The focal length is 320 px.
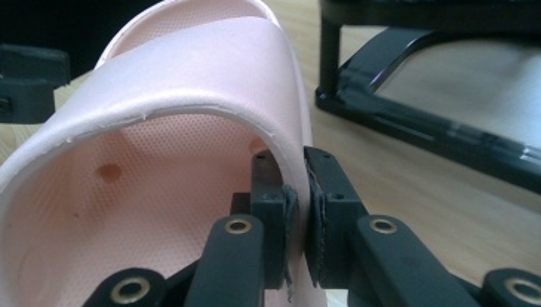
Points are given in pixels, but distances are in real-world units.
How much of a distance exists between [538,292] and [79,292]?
0.441ft

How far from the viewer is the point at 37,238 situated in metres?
0.10

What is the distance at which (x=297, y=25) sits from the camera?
0.39 metres

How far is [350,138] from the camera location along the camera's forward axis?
25.5 centimetres

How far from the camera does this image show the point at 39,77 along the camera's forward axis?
0.22m

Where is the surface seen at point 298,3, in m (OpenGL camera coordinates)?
(0.038, 0.204, -0.439)

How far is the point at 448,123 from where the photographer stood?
239 mm

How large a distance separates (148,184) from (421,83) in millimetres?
247

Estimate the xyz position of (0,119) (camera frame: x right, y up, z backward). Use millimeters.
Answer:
(-139, 18, -162)

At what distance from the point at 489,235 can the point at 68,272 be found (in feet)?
0.71

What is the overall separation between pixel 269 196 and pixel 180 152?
10.9 cm

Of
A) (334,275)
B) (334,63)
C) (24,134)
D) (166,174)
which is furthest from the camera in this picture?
(24,134)

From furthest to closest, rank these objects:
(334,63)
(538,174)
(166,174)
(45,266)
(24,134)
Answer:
1. (24,134)
2. (334,63)
3. (538,174)
4. (166,174)
5. (45,266)

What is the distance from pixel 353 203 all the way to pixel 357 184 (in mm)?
155

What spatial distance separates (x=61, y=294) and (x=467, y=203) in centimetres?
22.1

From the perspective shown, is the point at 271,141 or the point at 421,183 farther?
the point at 421,183

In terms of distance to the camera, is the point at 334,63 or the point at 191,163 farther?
the point at 334,63

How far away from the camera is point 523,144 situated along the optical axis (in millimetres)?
218

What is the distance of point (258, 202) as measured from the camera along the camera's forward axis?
0.249 feet

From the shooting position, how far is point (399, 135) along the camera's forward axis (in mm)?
246

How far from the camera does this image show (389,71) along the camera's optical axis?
30.1 cm

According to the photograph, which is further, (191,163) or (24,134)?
(24,134)

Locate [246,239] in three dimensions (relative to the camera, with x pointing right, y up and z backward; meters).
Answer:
(-0.005, -0.017, -0.065)
